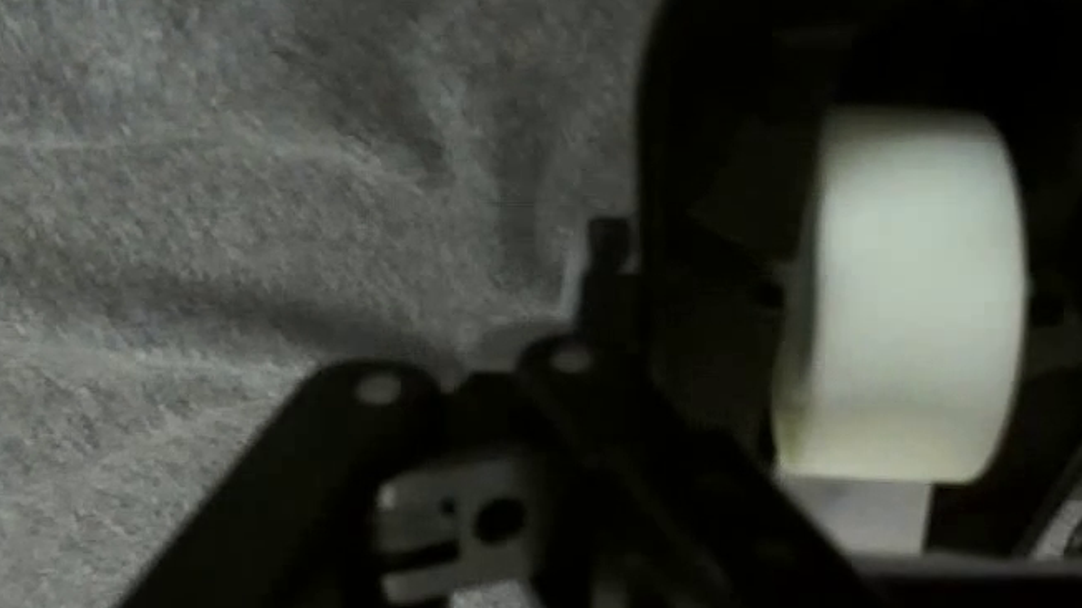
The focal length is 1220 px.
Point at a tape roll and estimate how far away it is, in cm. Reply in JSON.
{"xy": [908, 290], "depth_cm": 11.6}
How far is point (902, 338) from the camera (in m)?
0.117
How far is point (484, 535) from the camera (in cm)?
11.7
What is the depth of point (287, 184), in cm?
25.7
